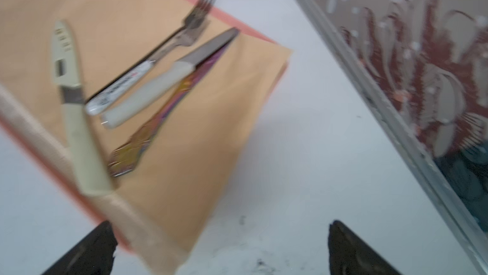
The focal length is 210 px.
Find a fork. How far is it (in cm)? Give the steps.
Position in the image: (193, 18)
Endpoints: (93, 115), (213, 4)
Size in the image = √((213 - 93)² + (115 - 4)²) = 163 px
Physical size ≈ 21.9 cm
Distance from the camera = focal length × physical size / size in the image = 210 × 21.9 / 163 = 28.2 cm
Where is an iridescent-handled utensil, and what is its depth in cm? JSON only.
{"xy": [144, 135], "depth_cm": 21.7}
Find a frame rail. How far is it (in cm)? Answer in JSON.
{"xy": [375, 92], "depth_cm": 31.0}
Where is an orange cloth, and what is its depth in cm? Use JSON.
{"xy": [144, 18], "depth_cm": 30.1}
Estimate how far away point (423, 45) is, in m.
0.278
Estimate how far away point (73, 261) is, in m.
0.072
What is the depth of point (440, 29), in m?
0.257
